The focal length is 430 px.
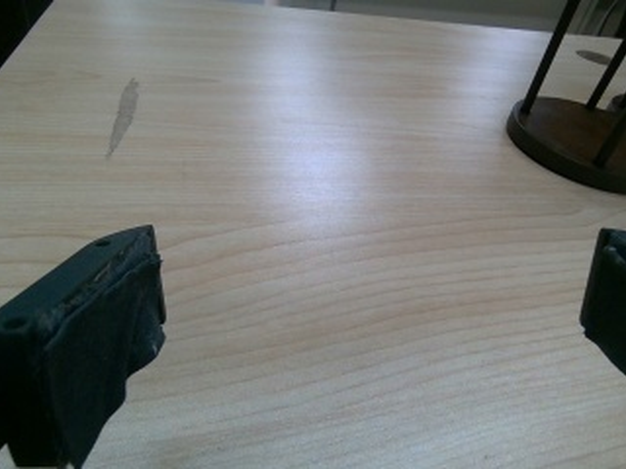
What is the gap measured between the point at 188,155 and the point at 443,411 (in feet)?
0.55

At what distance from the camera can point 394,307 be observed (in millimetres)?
161

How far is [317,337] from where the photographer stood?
0.15m

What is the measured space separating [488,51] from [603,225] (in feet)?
0.90

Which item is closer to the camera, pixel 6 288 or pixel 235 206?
pixel 6 288

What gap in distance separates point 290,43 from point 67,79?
176 millimetres

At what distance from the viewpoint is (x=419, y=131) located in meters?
0.27

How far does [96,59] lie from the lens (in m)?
0.29

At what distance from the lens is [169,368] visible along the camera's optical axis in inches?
5.19

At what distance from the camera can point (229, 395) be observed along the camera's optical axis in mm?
128

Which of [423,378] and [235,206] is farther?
[235,206]

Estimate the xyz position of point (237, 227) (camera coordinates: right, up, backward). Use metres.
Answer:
(-0.032, 0.003, -0.183)

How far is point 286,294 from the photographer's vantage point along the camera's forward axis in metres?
0.16

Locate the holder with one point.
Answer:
(593, 137)

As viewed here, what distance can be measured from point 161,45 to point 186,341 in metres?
0.26

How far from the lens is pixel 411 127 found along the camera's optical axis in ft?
0.90

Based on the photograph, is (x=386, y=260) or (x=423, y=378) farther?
(x=386, y=260)

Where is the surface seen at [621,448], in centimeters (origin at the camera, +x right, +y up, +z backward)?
(9.6, -6.7, -12.8)
